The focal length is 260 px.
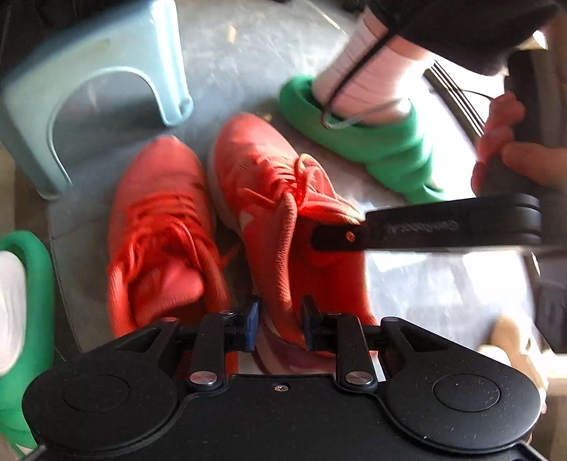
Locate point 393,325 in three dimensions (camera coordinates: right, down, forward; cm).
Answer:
(4.2, 3.3, 8.4)

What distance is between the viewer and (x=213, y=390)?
52 millimetres

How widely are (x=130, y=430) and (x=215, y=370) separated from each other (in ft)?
0.091

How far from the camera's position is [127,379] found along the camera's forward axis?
4.9 centimetres

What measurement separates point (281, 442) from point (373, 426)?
19 millimetres

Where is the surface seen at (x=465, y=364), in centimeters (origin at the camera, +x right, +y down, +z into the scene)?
(5.2, 3.6, 5.1)

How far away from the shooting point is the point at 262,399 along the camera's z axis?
0.160 feet

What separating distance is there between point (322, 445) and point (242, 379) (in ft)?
0.089

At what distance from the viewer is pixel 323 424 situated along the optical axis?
0.042 meters

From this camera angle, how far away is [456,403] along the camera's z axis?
1.56 inches

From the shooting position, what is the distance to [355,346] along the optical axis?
0.230 feet

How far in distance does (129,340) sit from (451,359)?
0.096 metres

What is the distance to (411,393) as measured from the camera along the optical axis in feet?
0.147

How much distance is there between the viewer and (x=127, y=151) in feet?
0.980

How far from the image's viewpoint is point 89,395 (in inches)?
1.61

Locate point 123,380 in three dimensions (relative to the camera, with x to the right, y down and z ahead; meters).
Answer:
(-0.037, 0.036, 0.049)

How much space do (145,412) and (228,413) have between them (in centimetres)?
1.9
